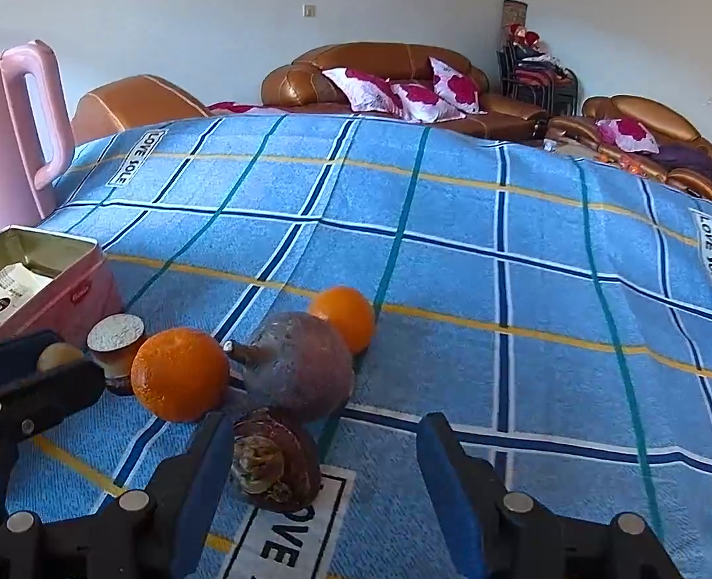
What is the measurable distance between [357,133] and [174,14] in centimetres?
221.6

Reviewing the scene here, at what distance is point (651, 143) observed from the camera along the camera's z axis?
2361mm

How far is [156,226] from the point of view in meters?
0.319

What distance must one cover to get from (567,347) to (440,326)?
0.257 ft

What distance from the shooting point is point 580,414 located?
0.176 metres

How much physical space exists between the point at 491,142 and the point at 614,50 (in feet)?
12.928

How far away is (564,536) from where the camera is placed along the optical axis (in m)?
0.065

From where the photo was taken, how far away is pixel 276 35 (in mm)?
2223

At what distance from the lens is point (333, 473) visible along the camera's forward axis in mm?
154

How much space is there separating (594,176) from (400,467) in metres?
0.319

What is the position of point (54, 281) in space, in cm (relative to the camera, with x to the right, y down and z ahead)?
(-16.5, -0.7, 18.0)

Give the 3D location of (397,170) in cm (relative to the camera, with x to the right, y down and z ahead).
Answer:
(3.8, -10.5, 34.8)

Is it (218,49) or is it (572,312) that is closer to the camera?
(572,312)

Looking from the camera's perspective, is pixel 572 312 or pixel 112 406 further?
pixel 572 312

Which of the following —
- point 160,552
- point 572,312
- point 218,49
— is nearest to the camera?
point 160,552

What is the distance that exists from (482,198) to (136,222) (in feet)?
1.000

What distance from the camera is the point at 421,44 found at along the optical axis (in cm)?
295.6

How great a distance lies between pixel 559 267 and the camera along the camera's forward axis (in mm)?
279

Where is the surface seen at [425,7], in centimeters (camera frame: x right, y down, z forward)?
(62.5, -236.8, 279.8)

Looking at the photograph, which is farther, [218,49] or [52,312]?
[218,49]

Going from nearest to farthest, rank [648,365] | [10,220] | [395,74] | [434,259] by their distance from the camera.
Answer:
[648,365] → [434,259] → [10,220] → [395,74]

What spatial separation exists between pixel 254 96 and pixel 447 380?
2595 millimetres

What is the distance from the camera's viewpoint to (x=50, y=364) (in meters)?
0.121
